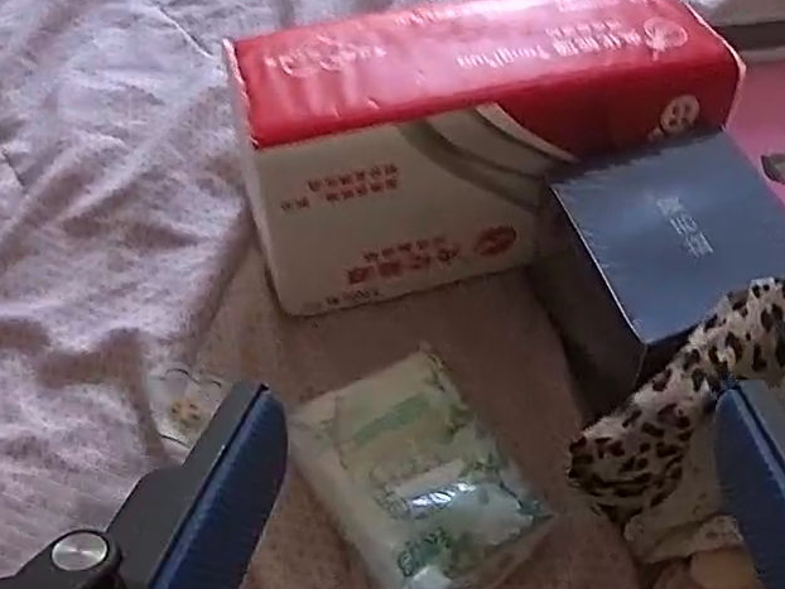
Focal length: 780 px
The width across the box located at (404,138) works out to 10.0 centimeters.
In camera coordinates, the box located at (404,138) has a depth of 23.8 centimeters.
